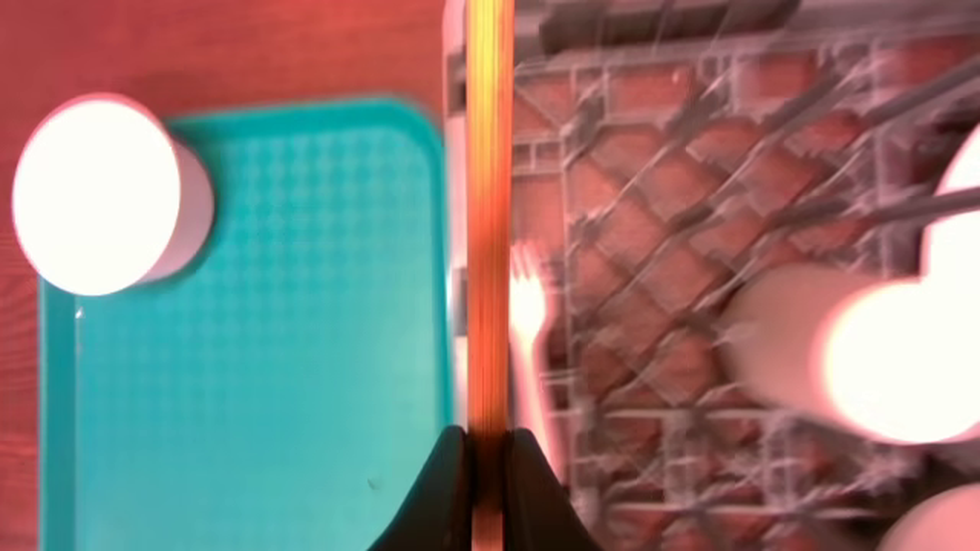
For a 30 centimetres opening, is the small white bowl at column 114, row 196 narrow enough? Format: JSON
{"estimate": true}
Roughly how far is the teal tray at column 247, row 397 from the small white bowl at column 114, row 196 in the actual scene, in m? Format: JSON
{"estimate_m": 0.151}
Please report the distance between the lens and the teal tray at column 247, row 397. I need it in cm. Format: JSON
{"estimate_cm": 33.5}
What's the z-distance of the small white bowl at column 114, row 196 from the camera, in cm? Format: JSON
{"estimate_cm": 30.5}
